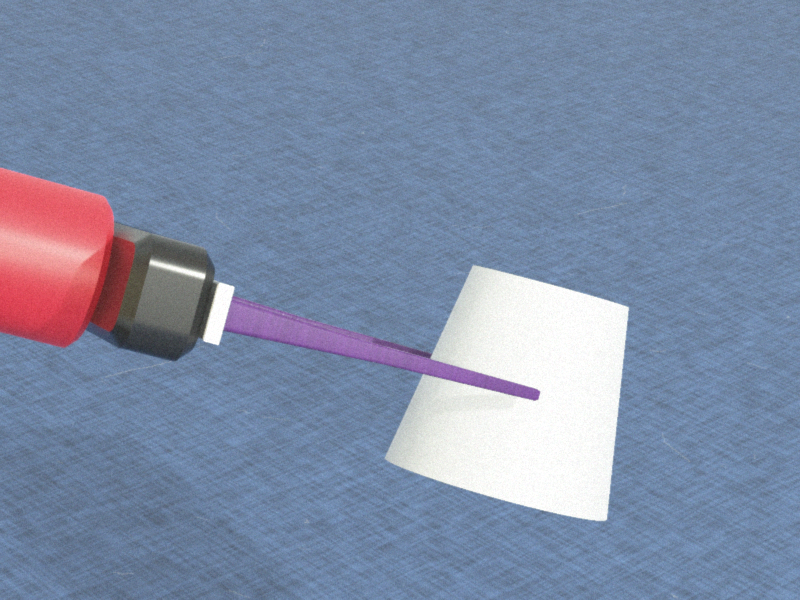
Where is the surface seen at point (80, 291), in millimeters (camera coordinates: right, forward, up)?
(-108, 752, 3)

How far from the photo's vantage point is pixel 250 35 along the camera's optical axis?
5.613ft

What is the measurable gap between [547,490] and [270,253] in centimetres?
56.3

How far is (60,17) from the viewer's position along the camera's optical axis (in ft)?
5.68

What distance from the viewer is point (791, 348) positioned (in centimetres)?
125.2

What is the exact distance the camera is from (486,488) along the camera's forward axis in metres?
0.80

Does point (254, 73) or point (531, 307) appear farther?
point (254, 73)

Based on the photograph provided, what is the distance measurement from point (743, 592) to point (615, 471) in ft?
0.39

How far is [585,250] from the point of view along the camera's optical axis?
1.36 metres

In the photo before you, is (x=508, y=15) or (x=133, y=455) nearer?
(x=133, y=455)

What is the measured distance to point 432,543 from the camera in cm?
104.4

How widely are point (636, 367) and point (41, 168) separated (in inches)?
17.51

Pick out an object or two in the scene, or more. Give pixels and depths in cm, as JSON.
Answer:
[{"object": "cup", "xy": [514, 431], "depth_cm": 80.0}]

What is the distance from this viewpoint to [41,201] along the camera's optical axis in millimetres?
753

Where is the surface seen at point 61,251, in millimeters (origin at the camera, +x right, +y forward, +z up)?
(-114, 749, 16)

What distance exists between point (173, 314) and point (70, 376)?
46.7 cm

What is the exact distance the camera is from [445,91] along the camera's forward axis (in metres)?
1.61

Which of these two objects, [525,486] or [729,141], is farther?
[729,141]
